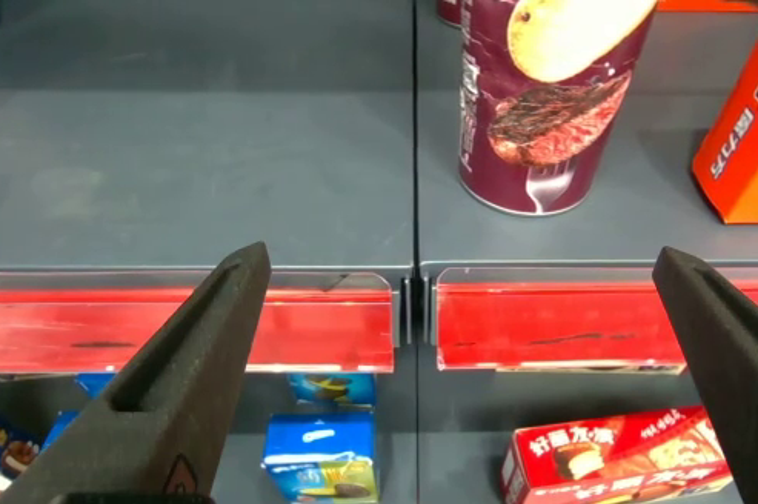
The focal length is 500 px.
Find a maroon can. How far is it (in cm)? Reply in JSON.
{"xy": [549, 48], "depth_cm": 17.4}
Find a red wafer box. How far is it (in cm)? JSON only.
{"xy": [594, 466], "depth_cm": 45.7}
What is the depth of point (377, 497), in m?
0.527
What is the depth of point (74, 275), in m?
0.213
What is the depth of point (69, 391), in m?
0.598
